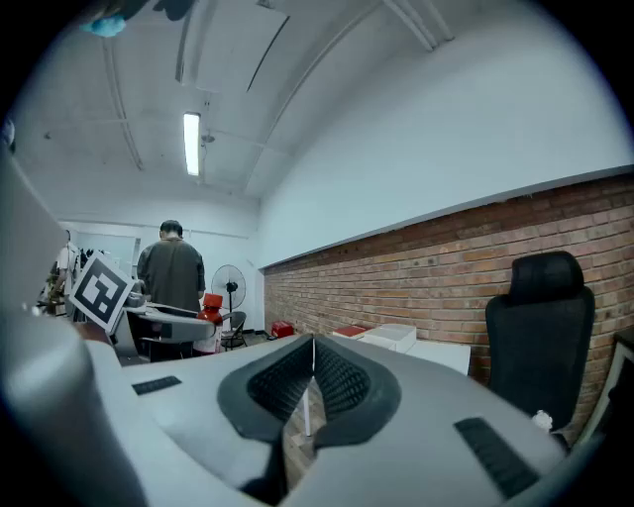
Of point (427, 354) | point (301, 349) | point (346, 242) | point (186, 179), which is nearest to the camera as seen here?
point (301, 349)

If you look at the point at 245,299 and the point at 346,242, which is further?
the point at 245,299

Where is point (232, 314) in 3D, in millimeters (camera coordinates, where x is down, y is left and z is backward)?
(874, 1271, -1983)

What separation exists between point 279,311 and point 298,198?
1660mm

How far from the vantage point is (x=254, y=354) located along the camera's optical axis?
7.5 centimetres

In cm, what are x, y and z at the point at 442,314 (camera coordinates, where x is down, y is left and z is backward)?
(30.4, -64.9, -61.5)

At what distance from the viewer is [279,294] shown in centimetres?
224.7

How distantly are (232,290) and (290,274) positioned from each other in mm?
1159

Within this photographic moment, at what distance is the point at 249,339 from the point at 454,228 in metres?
3.206

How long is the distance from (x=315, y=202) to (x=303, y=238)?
37.9cm

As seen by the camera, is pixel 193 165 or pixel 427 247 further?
pixel 193 165

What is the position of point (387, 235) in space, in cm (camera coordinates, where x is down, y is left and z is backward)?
(-13.8, -46.7, -93.3)

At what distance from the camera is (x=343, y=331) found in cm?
91.3

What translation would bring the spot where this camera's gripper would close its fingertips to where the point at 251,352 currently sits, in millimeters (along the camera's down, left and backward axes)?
(6, 34, 28)

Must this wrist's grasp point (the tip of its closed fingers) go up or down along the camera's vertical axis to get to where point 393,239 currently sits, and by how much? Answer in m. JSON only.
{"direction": "up", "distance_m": 0.161}

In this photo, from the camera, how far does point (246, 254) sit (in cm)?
293.7

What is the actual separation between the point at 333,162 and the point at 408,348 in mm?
1469

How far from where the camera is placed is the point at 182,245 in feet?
2.446

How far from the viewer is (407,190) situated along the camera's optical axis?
69.1cm

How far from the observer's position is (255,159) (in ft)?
7.315

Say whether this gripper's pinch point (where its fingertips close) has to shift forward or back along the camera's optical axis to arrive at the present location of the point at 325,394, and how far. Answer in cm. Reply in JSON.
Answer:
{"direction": "back", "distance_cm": 2.3}

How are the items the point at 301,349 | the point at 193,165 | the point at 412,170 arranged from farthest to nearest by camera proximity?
the point at 193,165
the point at 412,170
the point at 301,349

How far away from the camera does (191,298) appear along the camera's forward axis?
0.756 metres

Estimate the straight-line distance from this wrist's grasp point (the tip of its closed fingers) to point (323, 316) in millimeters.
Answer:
1383

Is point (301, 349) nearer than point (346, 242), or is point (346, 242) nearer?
point (301, 349)

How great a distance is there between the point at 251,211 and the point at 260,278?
5.017 ft

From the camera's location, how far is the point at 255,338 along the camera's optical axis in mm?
2530
